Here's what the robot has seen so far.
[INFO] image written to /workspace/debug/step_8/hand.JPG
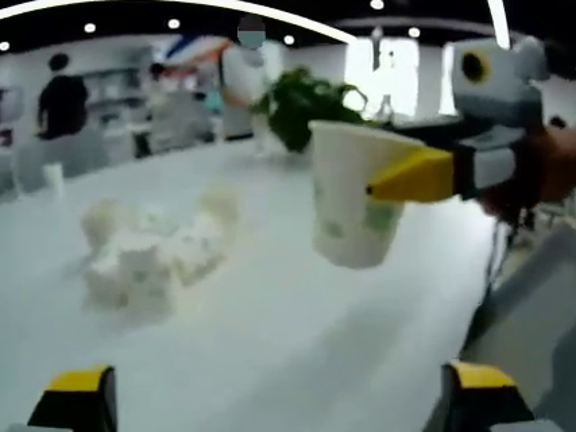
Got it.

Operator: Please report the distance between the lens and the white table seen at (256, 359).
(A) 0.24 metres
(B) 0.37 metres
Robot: A
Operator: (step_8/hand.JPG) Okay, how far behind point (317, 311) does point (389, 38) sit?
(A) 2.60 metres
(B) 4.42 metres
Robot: B
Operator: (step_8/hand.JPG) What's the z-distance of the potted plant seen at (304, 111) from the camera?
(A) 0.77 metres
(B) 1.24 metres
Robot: A
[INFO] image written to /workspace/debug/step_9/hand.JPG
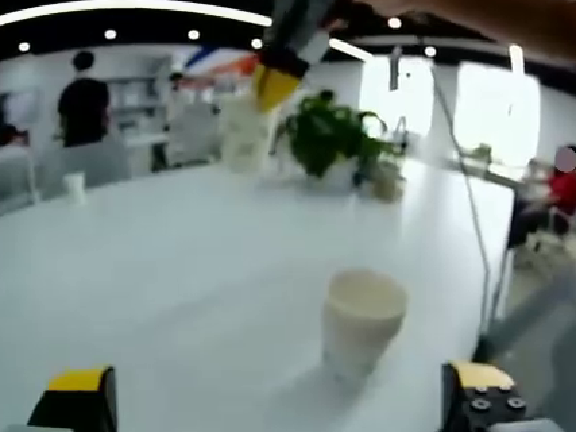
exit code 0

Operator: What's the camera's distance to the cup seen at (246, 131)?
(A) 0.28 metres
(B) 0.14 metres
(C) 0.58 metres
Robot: A
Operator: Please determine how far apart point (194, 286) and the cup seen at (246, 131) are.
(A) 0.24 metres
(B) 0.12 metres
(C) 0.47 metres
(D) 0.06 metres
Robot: A
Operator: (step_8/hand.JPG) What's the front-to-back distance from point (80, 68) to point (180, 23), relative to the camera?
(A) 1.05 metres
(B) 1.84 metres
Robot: A
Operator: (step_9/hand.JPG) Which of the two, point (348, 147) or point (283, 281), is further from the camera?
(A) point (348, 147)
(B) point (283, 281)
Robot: A
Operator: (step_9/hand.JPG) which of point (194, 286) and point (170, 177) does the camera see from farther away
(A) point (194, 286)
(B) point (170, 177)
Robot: B
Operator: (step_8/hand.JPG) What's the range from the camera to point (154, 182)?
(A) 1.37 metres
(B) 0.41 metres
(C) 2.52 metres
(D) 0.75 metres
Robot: D
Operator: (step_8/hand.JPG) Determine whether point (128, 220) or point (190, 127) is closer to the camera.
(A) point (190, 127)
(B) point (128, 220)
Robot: B
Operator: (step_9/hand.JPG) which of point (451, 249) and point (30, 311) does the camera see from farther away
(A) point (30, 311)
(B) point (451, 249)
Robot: B
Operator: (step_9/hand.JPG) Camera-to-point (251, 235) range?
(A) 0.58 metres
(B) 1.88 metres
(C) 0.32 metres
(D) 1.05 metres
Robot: A
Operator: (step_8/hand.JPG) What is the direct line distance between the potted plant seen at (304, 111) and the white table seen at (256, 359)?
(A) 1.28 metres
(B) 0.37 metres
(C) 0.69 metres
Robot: C
